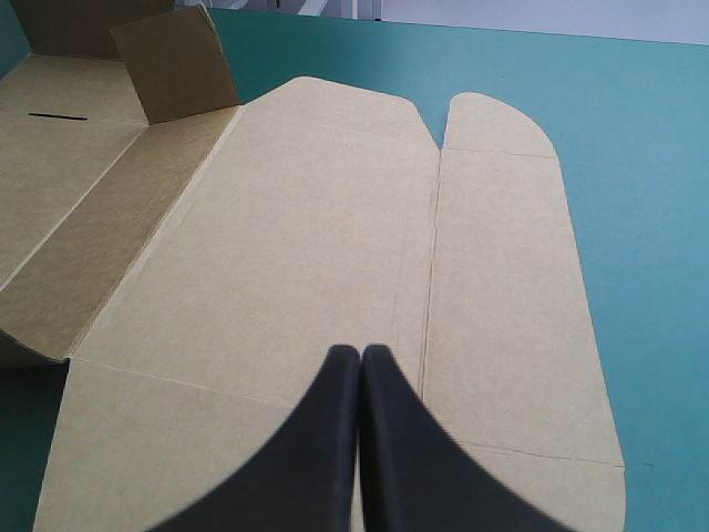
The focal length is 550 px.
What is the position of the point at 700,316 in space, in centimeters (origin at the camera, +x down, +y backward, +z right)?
(4.7, -34.3, 21.6)

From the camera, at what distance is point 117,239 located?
37.7cm

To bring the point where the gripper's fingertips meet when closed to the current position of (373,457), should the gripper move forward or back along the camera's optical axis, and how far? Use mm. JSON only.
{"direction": "back", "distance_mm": 40}

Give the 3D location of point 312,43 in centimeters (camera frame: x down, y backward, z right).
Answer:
(-23.5, -65.7, -4.8)

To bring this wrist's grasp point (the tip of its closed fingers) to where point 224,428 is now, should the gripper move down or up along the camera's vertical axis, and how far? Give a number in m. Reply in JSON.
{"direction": "down", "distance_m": 0.063}

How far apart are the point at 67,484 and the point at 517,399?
0.227 m

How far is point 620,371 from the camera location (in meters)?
0.312

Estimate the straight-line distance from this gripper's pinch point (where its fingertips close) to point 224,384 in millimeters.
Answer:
192

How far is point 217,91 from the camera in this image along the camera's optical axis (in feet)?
1.620

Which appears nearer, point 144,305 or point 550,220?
point 144,305

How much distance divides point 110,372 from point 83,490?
6.2 centimetres

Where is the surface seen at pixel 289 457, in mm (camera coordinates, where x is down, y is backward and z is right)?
(30, -76, -9)

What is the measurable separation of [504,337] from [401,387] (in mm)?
246

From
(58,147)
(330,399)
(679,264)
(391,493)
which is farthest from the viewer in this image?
(58,147)

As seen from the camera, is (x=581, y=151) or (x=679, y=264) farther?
(x=581, y=151)

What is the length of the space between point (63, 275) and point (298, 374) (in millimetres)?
170

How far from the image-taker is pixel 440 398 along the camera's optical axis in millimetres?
294

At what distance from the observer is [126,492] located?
0.835 ft

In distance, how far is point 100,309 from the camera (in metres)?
0.331

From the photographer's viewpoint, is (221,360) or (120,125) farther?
(120,125)

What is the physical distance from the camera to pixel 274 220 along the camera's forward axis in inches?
15.62

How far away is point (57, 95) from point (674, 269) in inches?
21.93

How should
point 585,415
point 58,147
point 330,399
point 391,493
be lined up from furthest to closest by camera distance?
point 58,147, point 585,415, point 330,399, point 391,493

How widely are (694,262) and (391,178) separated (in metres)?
0.222

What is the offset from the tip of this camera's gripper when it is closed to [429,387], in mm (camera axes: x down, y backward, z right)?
(48, -177, 40)

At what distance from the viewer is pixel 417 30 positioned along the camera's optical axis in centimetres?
68.9

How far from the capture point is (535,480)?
264mm
